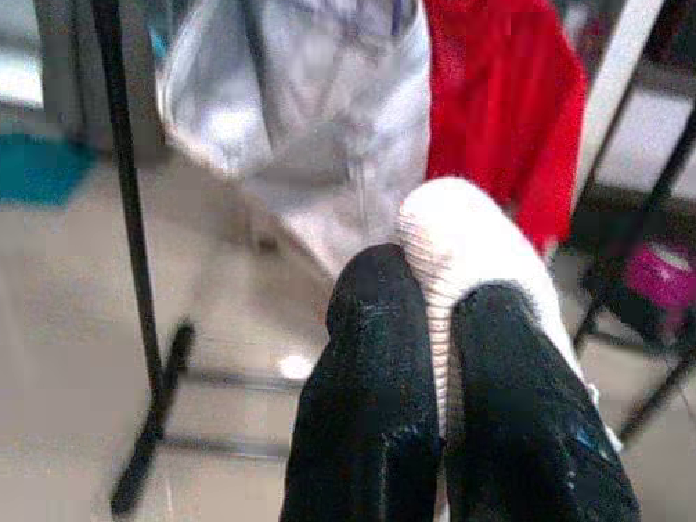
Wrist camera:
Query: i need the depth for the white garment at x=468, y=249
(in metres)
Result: About 0.078 m.
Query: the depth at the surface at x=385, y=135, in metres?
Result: It's about 0.529 m away.
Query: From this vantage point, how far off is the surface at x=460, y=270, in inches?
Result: It's 3.0 in away.
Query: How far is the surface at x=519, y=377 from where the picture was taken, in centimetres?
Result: Depth: 6.4 cm.
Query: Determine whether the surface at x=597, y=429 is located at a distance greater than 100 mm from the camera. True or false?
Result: false
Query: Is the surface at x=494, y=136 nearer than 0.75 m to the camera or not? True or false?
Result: true
